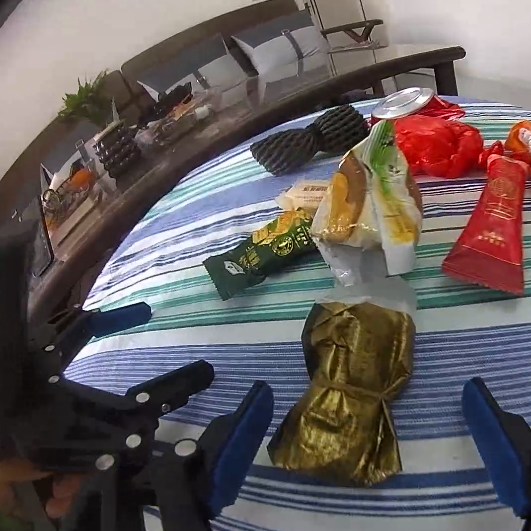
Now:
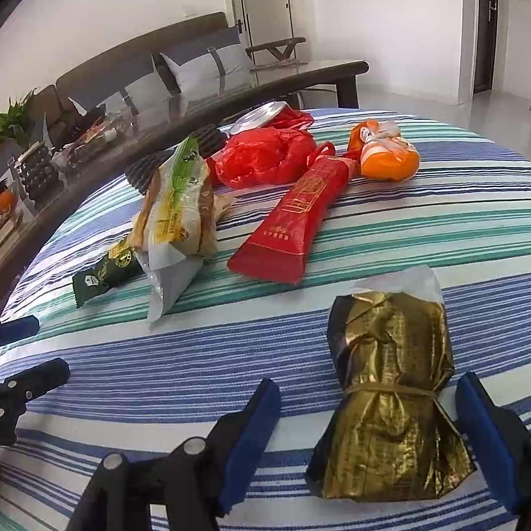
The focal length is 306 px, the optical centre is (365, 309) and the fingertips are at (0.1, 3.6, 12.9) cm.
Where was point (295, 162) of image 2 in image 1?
[466, 157]
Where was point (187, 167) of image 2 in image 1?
[384, 153]
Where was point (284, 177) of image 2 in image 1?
[456, 171]
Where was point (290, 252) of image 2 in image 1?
[510, 261]
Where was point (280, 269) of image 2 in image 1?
[501, 277]
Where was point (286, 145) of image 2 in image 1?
[457, 139]
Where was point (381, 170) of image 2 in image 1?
out of view
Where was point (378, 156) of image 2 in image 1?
out of view
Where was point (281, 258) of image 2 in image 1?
[501, 266]
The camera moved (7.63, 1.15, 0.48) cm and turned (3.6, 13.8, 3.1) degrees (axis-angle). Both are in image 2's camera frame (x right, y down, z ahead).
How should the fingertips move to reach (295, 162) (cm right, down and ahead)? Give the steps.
In image 1: (466, 157)
Lens distortion: too large to triangulate
Estimated depth ~ 22.0 cm
Right of the camera ~ -5.6 cm
Down from the camera ~ -11.8 cm
Offset = (right, down, depth) - fingertips = (-5.6, -11.8, 22.0) - (0.1, 3.6, 12.9) = (-5.7, -15.4, 9.1) cm
Would closing now pinch that exact spot? no
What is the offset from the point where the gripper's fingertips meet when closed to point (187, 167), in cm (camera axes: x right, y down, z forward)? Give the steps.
In image 1: (384, 153)
Lens distortion: too large to triangulate
Estimated depth ~ 14.3 cm
Right of the camera ~ -10.5 cm
Down from the camera ~ -8.4 cm
Offset = (right, down, depth) - fingertips = (-10.5, -8.4, 14.3) - (0.1, 3.6, 12.9) = (-10.6, -12.0, 1.4) cm
Would closing now pinch that exact spot? no
